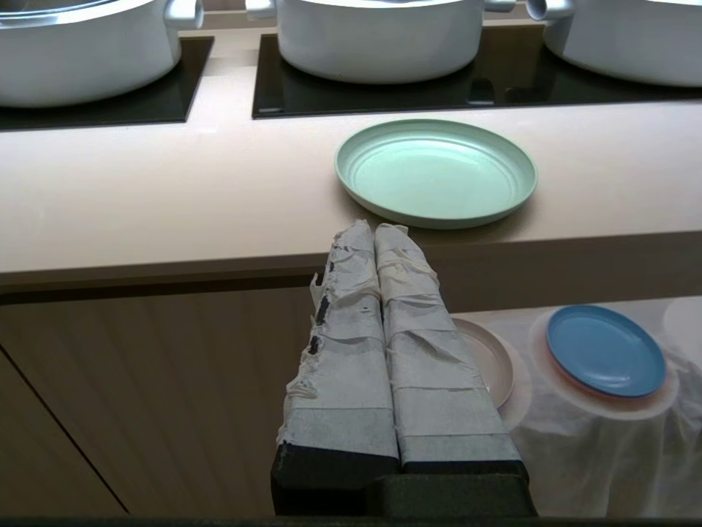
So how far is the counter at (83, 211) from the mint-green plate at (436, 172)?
Straight-line distance, the counter at (83, 211) to the mint-green plate at (436, 172): 367 mm.
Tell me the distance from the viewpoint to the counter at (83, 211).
The range from the camera to the counter at (83, 211) is 464 mm.
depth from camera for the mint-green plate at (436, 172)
The estimated depth of the mint-green plate at (436, 172) from the camera is 520 mm.
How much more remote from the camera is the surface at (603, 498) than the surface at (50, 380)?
With the surface at (50, 380) set to zero depth, the surface at (603, 498) sits at 295 mm.
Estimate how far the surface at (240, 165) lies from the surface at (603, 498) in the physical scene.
Straight-line distance, the surface at (603, 498) to the surface at (240, 165): 768 mm.
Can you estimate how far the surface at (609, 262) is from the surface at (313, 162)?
The 3D distance between the surface at (313, 162) and the surface at (609, 262) comes to 320 mm.
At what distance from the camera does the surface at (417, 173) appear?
The surface at (417, 173) appears at a camera distance of 517 mm.
